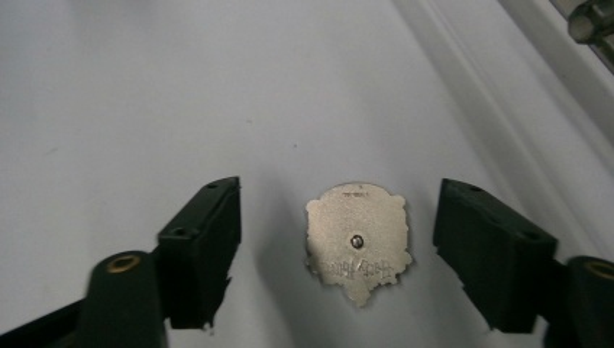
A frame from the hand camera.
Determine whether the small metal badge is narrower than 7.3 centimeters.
yes
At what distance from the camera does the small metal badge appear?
11.0 centimeters
